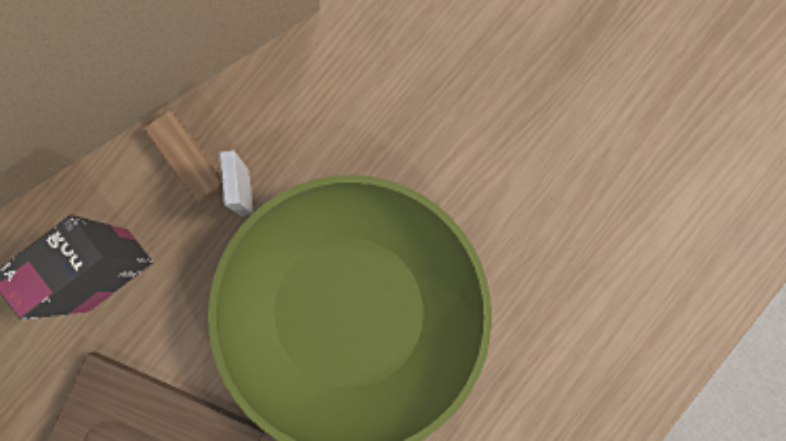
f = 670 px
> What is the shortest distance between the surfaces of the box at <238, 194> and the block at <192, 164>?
0.2 inches.
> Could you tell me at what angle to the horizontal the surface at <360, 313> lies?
0°.
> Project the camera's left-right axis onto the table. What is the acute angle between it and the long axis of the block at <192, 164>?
53°.
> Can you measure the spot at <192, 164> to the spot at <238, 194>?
2.3 inches.
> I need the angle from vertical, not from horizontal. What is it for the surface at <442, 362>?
47°.
